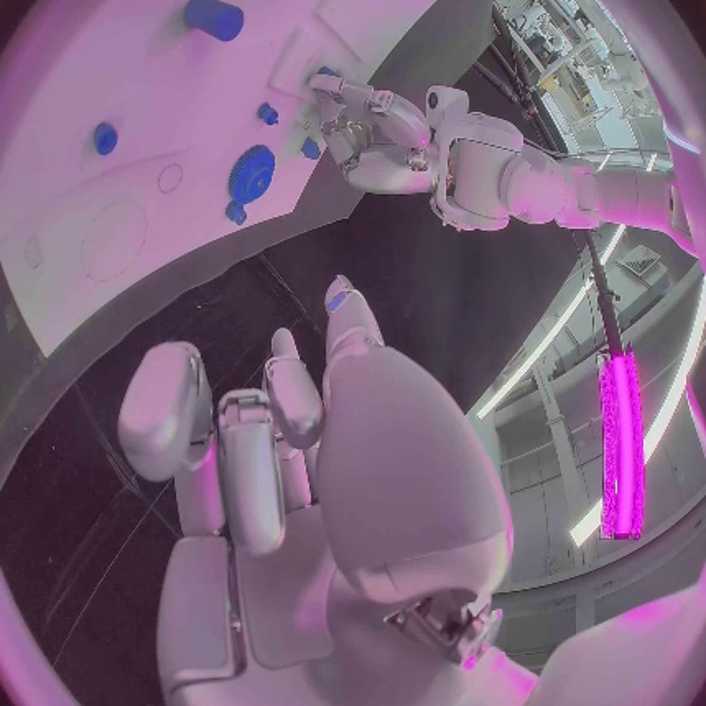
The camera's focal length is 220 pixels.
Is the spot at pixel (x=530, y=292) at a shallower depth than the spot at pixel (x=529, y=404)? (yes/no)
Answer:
Yes.
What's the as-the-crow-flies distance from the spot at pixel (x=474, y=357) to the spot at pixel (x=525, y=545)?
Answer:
The distance is about 2378 mm.
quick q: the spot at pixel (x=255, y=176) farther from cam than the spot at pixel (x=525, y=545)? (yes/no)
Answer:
No.
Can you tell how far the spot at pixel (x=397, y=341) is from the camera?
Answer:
Depth: 1119 mm.
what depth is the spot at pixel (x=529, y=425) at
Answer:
Maybe 2342 mm.
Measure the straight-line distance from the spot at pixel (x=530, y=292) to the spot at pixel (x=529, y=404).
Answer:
My estimate is 2151 mm.
